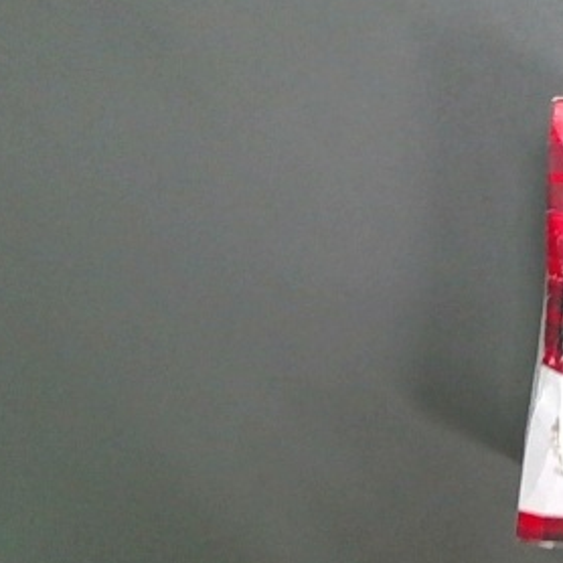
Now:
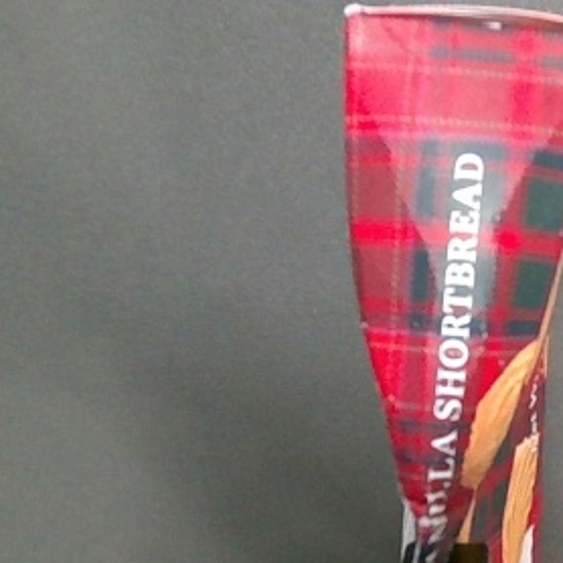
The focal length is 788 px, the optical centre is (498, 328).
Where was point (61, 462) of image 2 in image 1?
[362, 288]
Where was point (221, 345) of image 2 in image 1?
[446, 233]
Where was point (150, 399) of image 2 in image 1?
[408, 259]
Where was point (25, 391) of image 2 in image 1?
[347, 251]
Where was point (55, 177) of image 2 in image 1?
[371, 145]
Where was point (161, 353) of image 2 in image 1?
[415, 235]
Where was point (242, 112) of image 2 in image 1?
[464, 116]
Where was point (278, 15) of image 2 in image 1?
[485, 69]
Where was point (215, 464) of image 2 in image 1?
[438, 293]
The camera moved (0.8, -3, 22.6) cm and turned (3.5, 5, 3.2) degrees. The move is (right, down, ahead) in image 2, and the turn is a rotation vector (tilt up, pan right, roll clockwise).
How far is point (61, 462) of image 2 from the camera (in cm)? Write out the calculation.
Match in image 1: (362, 288)
Lens distortion: small
Without the rotation = (362, 288) rotated by (-3.5, -5, -3.2) degrees = (289, 346)
Disparity in x = 289 - 61 = 228 px
Pixels from centre = 289 - 498 = -209 px
Depth = (focal length * move right - pixels from centre * move ahead) / disparity = (788 * 0.8 - (-209) * 22.6) / 228 = (630.4 - (-4723.4)) / 228 = 5353.8 / 228 = 23.5 cm
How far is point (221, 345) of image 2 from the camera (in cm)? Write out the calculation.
Match in image 1: (446, 233)
Lens distortion: small
Without the rotation = (446, 233) rotated by (-3.5, -5, -3.2) degrees = (373, 286)
Disparity in x = 373 - 221 = 152 px
Pixels from centre = 373 - 498 = -125 px
Depth = (focal length * move right - pixels from centre * move ahead) / disparity = (788 * 0.8 - (-125) * 22.6) / 152 = (630.4 - (-2825)) / 152 = 3455.4 / 152 = 22.7 cm
